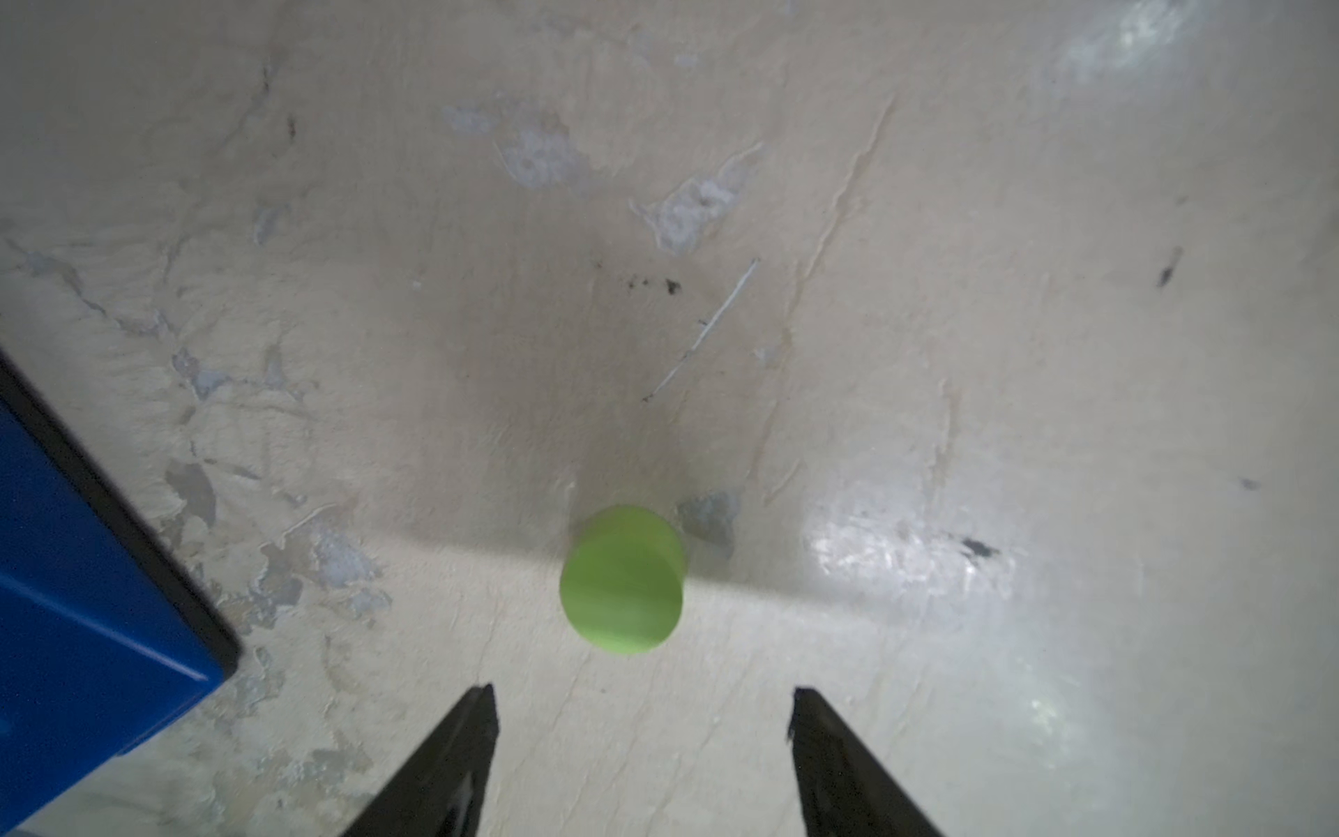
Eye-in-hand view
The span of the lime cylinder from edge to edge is 0.028 m.
